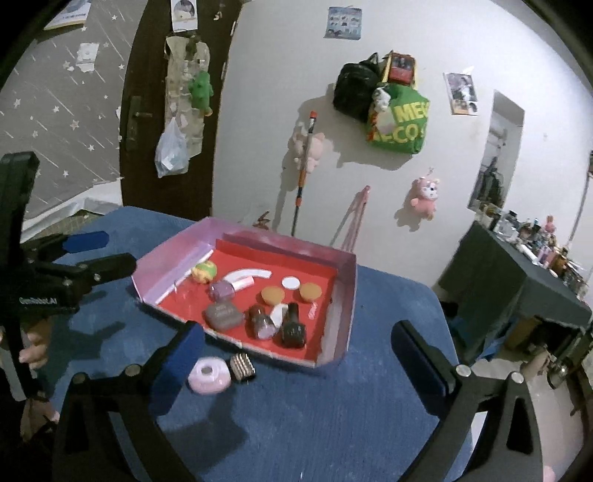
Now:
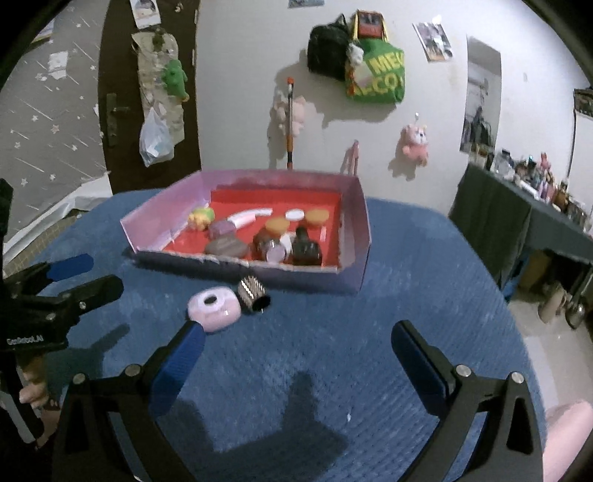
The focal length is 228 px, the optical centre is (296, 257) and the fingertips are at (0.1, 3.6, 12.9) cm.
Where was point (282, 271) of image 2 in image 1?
[269, 357]
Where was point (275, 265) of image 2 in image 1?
[264, 351]
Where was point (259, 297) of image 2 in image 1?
[247, 375]
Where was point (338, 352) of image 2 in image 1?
[303, 427]
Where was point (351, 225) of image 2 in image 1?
[338, 312]
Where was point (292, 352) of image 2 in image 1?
[268, 420]
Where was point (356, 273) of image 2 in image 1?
[331, 367]
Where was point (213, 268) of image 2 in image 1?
[211, 336]
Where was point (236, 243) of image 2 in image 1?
[233, 312]
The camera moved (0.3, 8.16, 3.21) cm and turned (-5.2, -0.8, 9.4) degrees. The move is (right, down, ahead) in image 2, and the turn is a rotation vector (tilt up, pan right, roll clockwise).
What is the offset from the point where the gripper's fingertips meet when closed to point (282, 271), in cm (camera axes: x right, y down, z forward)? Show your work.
Same point in image 1: (269, 357)
Lens distortion: too large to triangulate
Depth: about 22.3 cm
Right of the camera = (x - centre x) * depth / focal length = (282 - 296) * 22.3 / 228 = -1.4 cm
Down from the camera = (y - centre y) * depth / focal length = (271 - 257) * 22.3 / 228 = 1.4 cm
Offset = (right, down, depth) - fingertips = (-1.4, 1.4, 22.3) - (0.1, 3.6, 12.9) = (-1.5, -2.2, 9.4) cm
If I closed now, would that point be between the fingertips? no
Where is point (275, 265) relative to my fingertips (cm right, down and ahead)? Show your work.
Same point in image 1: (264, 351)
Lens distortion: too large to triangulate
Depth: about 22.0 cm
Right of the camera = (x - centre x) * depth / focal length = (275 - 296) * 22.0 / 228 = -2.0 cm
Down from the camera = (y - centre y) * depth / focal length = (265 - 257) * 22.0 / 228 = 0.8 cm
Offset = (right, down, depth) - fingertips = (-2.0, 0.8, 22.0) - (0.1, 3.6, 12.9) = (-2.1, -2.8, 9.1) cm
If I closed now, would that point be between the fingertips? no
